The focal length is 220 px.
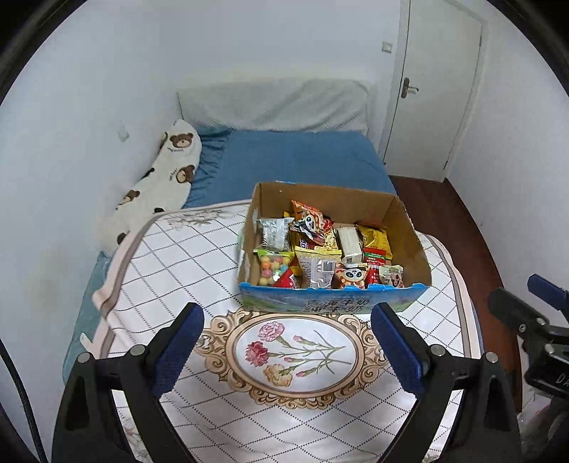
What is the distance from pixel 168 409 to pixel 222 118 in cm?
176.7

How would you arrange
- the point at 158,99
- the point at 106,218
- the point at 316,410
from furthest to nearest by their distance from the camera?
the point at 158,99 → the point at 106,218 → the point at 316,410

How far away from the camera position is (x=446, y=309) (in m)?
0.387

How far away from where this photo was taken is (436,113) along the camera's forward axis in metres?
1.347

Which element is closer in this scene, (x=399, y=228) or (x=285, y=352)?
(x=285, y=352)

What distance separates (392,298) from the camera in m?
0.339

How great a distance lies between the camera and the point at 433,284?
42.8 centimetres

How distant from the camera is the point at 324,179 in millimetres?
1165

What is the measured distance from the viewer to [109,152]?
78.3cm

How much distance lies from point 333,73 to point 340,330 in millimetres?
1668

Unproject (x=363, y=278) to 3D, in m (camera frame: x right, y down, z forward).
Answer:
(0.149, 0.071, 0.389)

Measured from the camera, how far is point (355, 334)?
0.375 metres

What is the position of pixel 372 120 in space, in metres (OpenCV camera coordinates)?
(0.735, -1.000, 1.520)

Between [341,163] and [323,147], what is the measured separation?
211 millimetres

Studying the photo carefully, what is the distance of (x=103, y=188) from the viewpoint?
2.566 feet

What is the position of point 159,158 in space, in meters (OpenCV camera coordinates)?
(-0.786, -0.515, 1.150)

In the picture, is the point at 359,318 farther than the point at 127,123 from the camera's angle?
No

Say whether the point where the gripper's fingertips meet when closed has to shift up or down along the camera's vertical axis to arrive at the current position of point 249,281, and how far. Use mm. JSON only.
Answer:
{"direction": "down", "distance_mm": 43}

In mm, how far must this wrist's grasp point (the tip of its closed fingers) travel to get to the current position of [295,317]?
283

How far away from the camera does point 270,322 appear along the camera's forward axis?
1.263 ft

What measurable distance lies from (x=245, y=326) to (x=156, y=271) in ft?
0.733

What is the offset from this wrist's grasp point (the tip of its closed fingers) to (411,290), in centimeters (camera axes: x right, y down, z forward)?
(21.5, 4.9, 18.8)

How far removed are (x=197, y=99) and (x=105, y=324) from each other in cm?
166.3

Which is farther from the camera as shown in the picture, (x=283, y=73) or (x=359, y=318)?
(x=283, y=73)

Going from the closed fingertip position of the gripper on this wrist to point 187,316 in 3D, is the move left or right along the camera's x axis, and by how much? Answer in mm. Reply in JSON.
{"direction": "left", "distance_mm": 45}

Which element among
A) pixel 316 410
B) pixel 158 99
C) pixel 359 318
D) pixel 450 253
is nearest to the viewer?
pixel 316 410

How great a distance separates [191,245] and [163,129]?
4.245 feet
